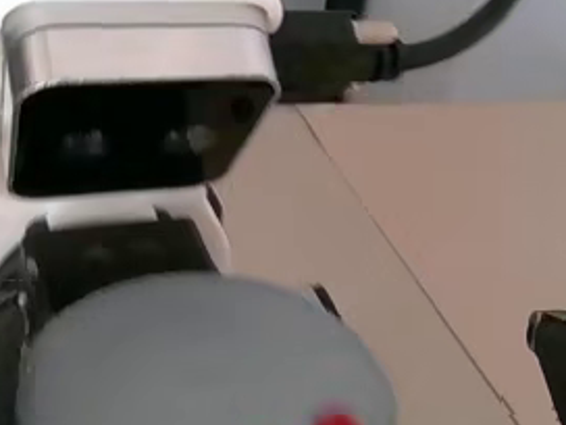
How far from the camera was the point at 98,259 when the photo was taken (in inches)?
5.84

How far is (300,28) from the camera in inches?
6.00

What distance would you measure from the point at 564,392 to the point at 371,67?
8.1 cm

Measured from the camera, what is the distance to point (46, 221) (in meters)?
0.156

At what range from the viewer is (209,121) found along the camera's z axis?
138 mm

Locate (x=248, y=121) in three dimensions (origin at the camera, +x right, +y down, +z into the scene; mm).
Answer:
(-6, -15, 140)

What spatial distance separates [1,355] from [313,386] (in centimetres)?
3.8

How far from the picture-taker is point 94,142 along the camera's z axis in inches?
5.29

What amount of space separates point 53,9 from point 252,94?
34mm

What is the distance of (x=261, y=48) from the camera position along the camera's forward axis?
0.424 feet

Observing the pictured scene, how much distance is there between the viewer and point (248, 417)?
0.313 ft

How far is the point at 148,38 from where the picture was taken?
12.2 cm

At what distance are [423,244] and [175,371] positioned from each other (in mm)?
460

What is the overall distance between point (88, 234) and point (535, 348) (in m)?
0.085

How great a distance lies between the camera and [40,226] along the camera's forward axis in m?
0.154

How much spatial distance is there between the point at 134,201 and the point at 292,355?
0.066 m

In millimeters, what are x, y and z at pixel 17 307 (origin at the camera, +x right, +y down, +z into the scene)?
(-34, 12, 103)

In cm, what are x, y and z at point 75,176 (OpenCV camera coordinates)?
(-3.7, -0.6, 14.5)
